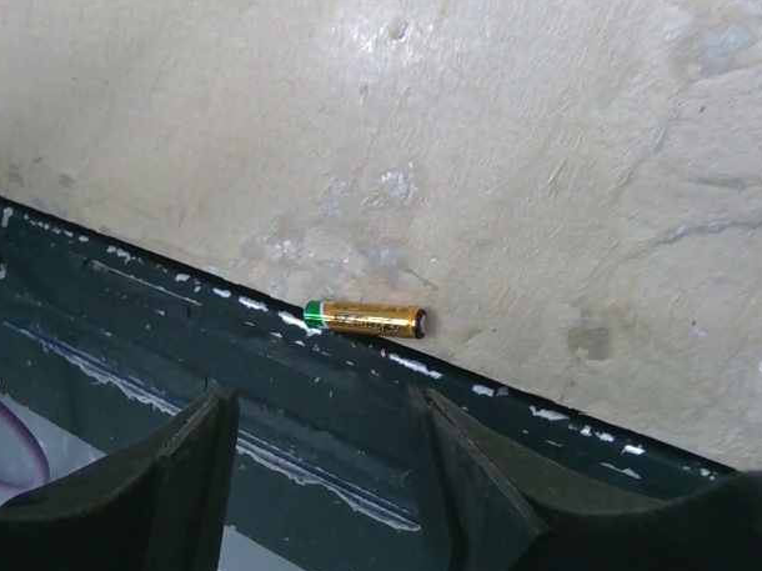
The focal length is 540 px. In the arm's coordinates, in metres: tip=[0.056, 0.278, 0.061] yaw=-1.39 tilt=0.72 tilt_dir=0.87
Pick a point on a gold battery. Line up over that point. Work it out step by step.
Gold battery: pixel (371, 319)
Where the gripper would land: (392, 345)
Offset right in the picture ~ -0.005 m
Offset up in the picture ~ 0.011 m
Picture right, in the arm's axes = (cos(yaw), sin(yaw)) = (cos(-1.39), sin(-1.39)) = (0.180, -0.984)
Picture up, in the arm's axes = (-sin(yaw), cos(yaw)) = (0.984, 0.180)
Move = offset right * picture right + offset up * picture up = -0.005 * (0.180, -0.984) + 0.011 * (0.984, 0.180) = (0.010, 0.007) m
New position = tip + move = (0.056, 0.278) + (0.010, 0.007) = (0.066, 0.285) m
Distance to move = sqrt(0.010**2 + 0.007**2) = 0.012 m
Lined up before moving (within 0.02 m)? 0.012 < 0.02, so yes
